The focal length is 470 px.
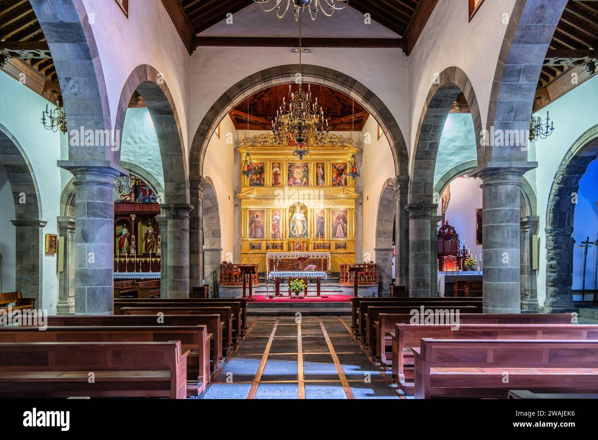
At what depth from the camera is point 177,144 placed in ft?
34.2

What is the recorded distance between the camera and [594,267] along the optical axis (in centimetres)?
1380

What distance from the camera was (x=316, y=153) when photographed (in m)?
20.8

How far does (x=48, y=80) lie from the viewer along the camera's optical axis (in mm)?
11812

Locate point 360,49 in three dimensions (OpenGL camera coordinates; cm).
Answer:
(152, 424, -1173)

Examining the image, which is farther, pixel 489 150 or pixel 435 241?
pixel 435 241

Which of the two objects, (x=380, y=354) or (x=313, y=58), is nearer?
(x=380, y=354)

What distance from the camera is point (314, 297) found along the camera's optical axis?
14688mm

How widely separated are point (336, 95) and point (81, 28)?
14.1 meters

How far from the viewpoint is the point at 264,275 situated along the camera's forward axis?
65.7ft

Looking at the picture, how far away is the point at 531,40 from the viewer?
5.92m

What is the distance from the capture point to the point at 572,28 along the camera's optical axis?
9250 millimetres

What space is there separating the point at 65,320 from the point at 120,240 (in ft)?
43.0

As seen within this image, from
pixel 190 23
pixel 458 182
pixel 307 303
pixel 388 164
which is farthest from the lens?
pixel 458 182

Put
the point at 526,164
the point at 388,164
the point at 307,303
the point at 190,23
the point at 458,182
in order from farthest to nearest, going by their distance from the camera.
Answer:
the point at 458,182, the point at 388,164, the point at 307,303, the point at 190,23, the point at 526,164

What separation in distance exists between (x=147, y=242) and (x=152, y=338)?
1402 cm

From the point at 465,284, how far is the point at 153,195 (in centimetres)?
1131

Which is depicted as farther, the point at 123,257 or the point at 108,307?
the point at 123,257

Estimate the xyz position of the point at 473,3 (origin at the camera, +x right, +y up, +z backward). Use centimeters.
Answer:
(273, 338, -738)

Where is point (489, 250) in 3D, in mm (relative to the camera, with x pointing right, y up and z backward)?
(2644, -418, -6551)

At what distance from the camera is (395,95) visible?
11.7 m

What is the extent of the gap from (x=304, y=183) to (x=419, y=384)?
16914 millimetres

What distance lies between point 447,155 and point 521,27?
8249 millimetres
